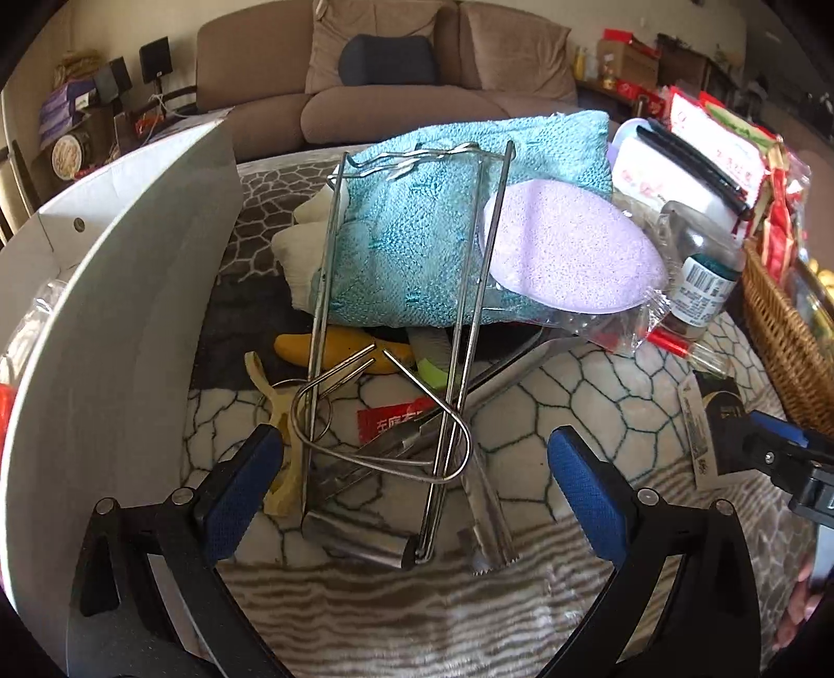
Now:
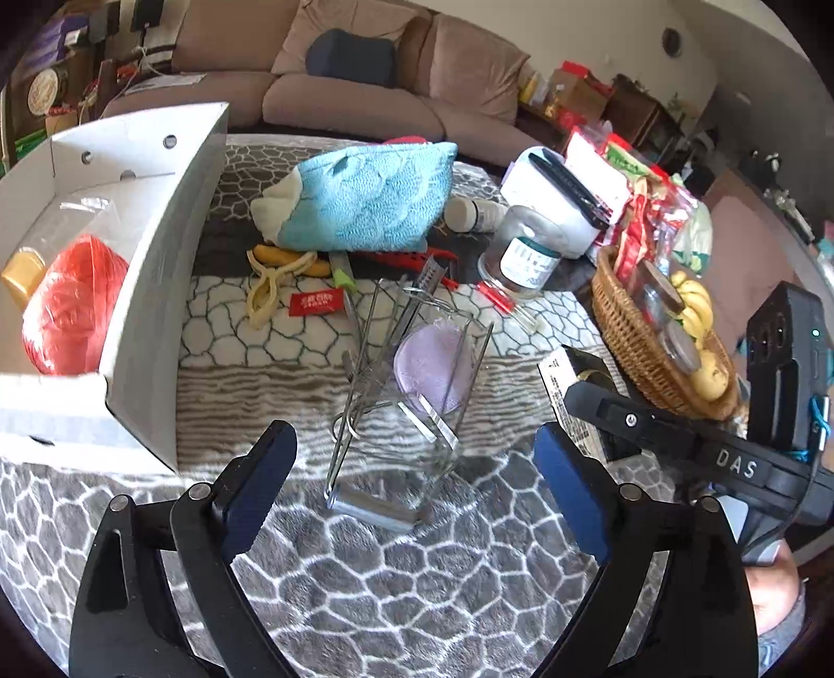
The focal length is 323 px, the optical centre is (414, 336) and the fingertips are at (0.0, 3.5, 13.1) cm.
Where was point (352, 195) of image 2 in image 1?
[433, 216]
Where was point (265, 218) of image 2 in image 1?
[288, 268]
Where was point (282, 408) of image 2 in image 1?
[356, 638]
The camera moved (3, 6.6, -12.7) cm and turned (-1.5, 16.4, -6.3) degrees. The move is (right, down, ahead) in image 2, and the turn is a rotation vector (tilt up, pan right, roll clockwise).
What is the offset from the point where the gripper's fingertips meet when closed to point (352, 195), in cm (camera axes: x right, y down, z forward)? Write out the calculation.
In image 1: (433, 216)
Lens distortion: small
Without the rotation = (433, 216) rotated by (1.5, -16.4, 6.3) degrees = (353, 202)
Parallax in y = 202 − 195 = 7 px, too small to triangulate
Estimated depth ≈ 26.6 cm
Right of the camera ≈ -5.6 cm
Down from the camera ≈ -12.6 cm
From the fingertips = (right, down, depth) − fingertips = (-5.6, -12.6, 26.6) − (0.0, 3.5, 13.1) = (-5.6, -16.1, 13.5) cm
Between the fingers? no
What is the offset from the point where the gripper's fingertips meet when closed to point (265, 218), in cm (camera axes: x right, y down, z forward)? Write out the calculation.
In image 1: (288, 268)
Lens distortion: too large to triangulate
Estimated depth ≈ 27.4 cm
Right of the camera ≈ -14.5 cm
Down from the camera ≈ -11.4 cm
From the fingertips = (right, down, depth) − fingertips = (-14.5, -11.4, 27.4) − (0.0, 3.5, 13.1) = (-14.5, -14.9, 14.3) cm
Between the fingers? no
